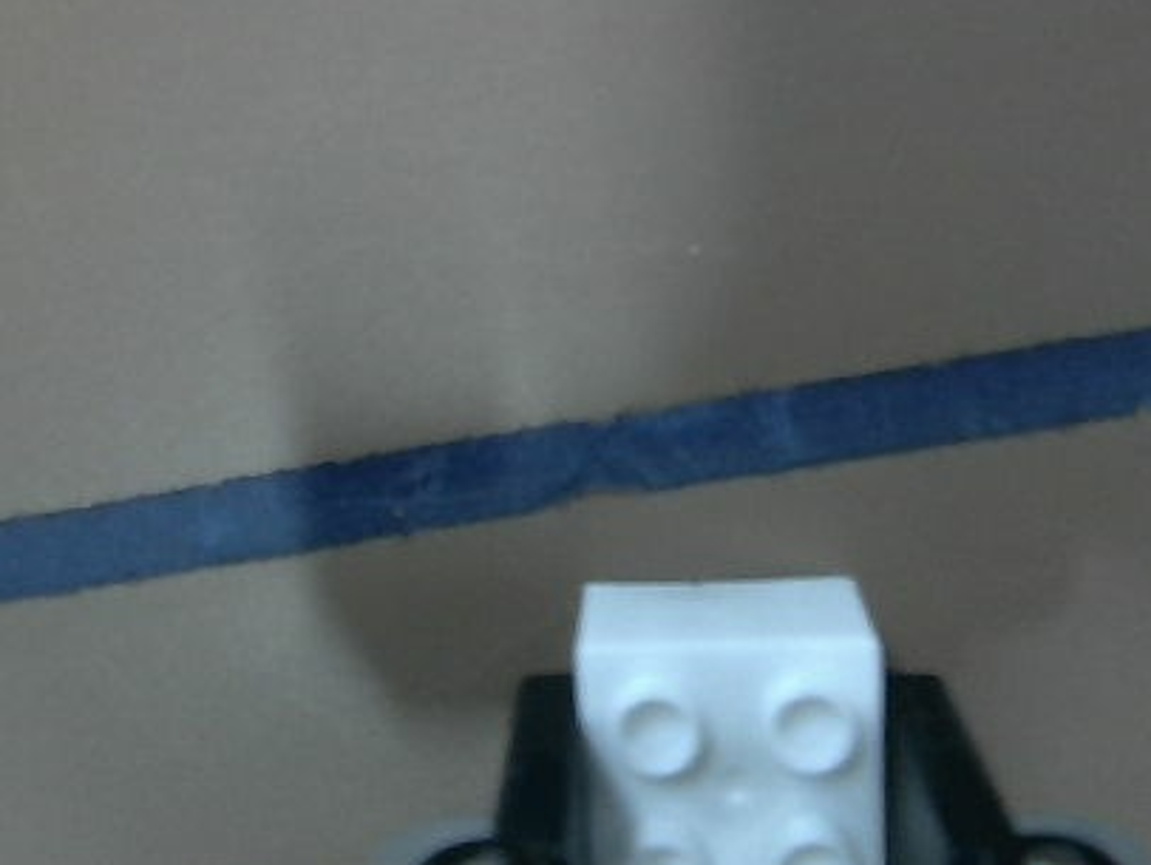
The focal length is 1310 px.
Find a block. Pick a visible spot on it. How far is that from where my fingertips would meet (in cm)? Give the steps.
Where the fingertips would meet: pixel (744, 740), depth ~ 16.0 cm
Block: pixel (732, 718), depth ~ 14.5 cm
Forward = object depth - fingertip depth = 14.5 - 16.0 = -1.5 cm
Right of the fingertips ~ -0.2 cm
Down from the fingertips ~ -0.8 cm
Distance = sqrt(forward**2 + right**2 + down**2) = sqrt((-1.5)**2 + (-0.2)**2 + (-0.8)**2) = 1.7 cm
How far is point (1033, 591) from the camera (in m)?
0.16
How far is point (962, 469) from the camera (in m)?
0.16
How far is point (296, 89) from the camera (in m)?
0.16
